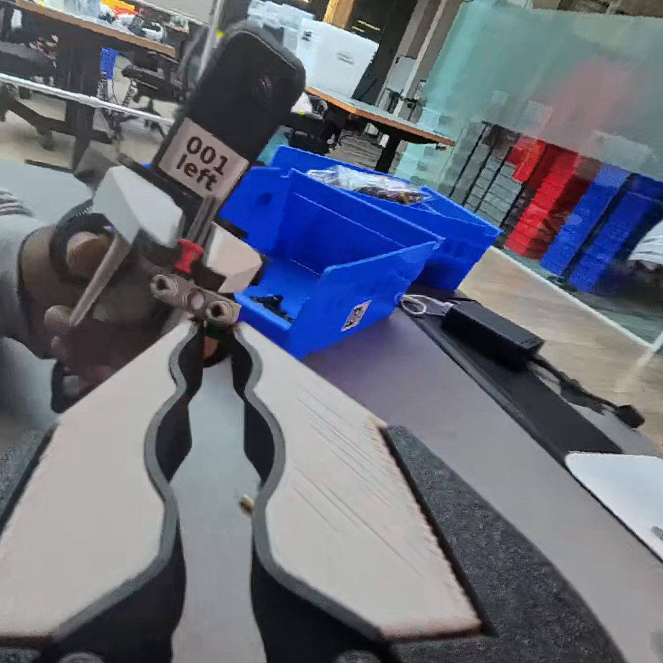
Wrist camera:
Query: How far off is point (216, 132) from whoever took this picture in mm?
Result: 270 mm.
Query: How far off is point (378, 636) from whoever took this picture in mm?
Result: 62 mm.
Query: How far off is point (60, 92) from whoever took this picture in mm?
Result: 2218 mm.
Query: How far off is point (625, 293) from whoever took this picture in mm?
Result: 5225 mm.
